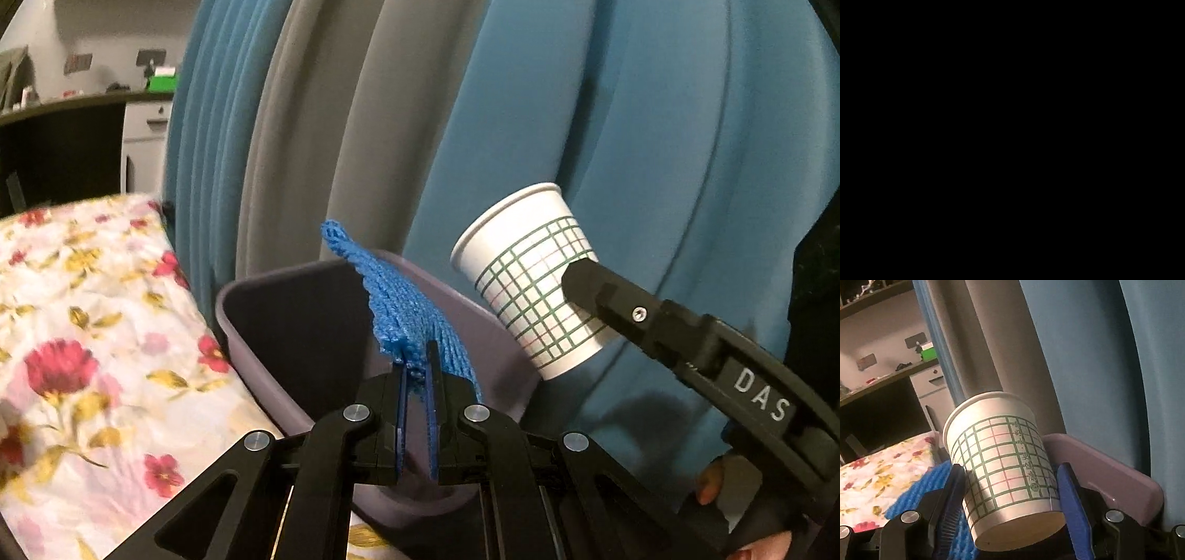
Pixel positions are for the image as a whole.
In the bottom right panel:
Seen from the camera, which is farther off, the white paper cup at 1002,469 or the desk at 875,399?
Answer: The farther one is the desk.
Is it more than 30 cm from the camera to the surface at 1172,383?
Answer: No.
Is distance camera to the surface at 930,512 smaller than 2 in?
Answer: No.
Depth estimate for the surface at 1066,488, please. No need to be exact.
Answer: It's 10 cm away.
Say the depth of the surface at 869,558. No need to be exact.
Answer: Close to 6 cm.
